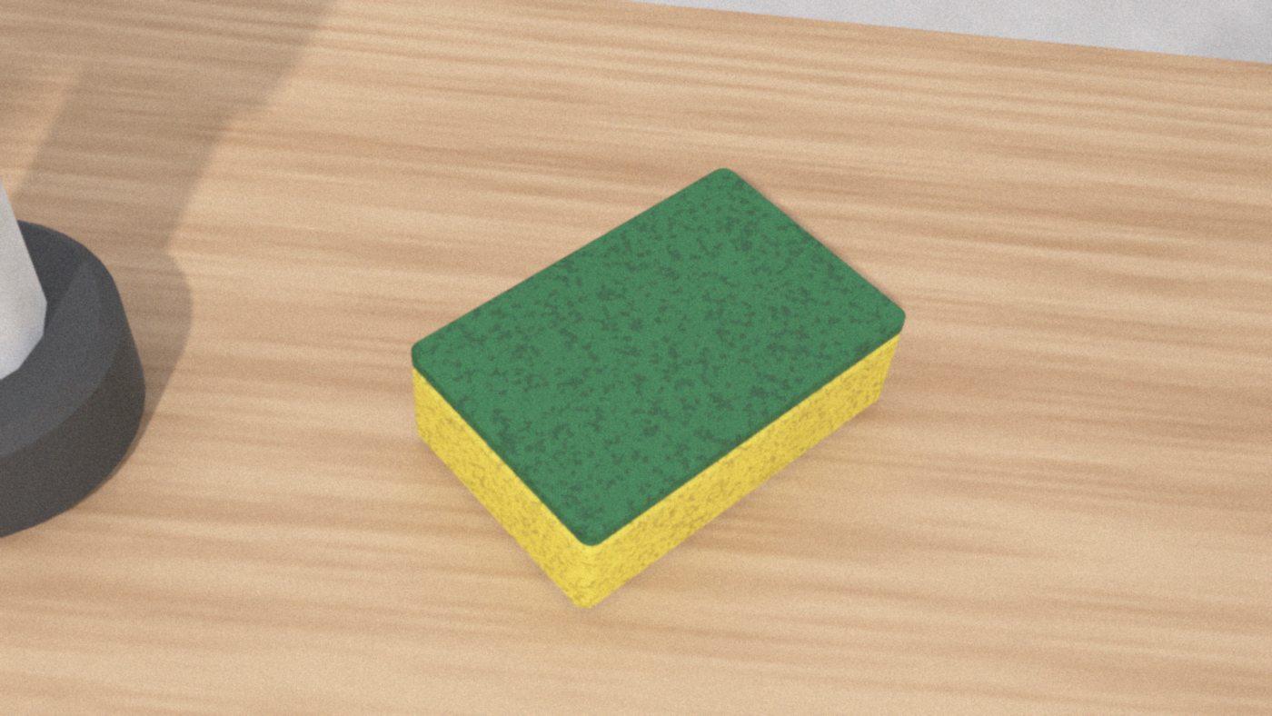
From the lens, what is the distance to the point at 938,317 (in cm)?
38.7

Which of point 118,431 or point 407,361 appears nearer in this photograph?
point 118,431

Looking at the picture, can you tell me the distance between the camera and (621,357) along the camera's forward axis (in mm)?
328

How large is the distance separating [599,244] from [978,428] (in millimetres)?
107

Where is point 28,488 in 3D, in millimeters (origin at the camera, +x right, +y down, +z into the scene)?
(-132, 28, 313)

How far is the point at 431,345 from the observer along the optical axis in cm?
32.6

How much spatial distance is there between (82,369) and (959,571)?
0.669ft

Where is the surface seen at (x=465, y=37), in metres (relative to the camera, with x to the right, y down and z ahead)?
(-0.053, -0.099, 0.446)

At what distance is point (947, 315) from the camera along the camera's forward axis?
1.273ft

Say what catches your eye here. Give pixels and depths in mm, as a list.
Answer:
- sponge (651, 380): 324 mm

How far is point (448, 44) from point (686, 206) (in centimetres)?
12.5

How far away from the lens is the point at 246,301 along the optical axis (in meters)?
0.373

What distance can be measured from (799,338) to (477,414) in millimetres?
77

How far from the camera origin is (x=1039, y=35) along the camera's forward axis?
1.466m

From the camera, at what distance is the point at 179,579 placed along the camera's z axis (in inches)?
12.65

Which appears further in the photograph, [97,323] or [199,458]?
[199,458]

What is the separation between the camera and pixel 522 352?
1.071ft

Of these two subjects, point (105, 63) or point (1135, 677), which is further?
point (105, 63)
